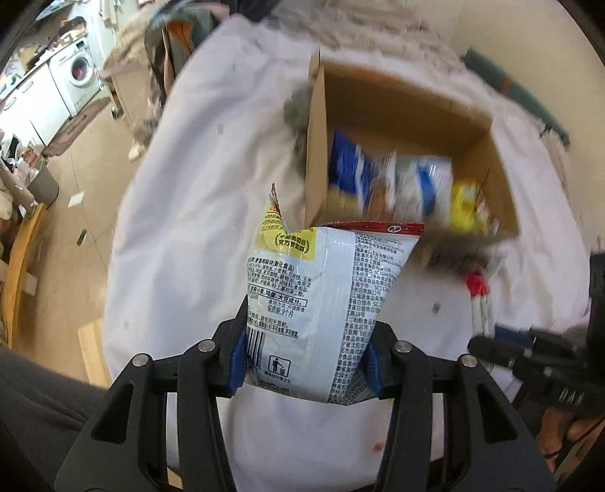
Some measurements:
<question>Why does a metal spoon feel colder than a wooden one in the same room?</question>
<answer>Metal conducts heat away from your hand faster than wood does.</answer>
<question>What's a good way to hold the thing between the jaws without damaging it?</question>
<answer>Grip gently, without crushing it</answer>
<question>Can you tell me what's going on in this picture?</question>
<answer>A black two-jawed gripper holds a shiny printed package above a white-covered surface, near an open cardboard box with more packets inside, while another black device is visible at the right.</answer>
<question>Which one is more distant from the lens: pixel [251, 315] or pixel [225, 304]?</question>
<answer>pixel [225, 304]</answer>
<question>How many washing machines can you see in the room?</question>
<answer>Just one</answer>
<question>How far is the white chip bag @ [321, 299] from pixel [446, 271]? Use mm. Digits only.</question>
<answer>255</answer>
